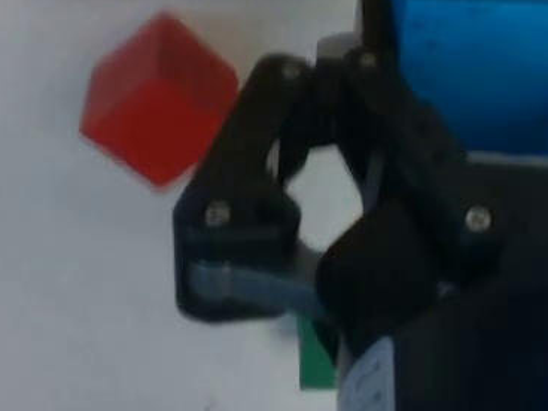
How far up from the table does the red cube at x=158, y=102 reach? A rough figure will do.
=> 5 centimeters
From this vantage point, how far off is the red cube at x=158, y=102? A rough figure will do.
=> 39 centimeters
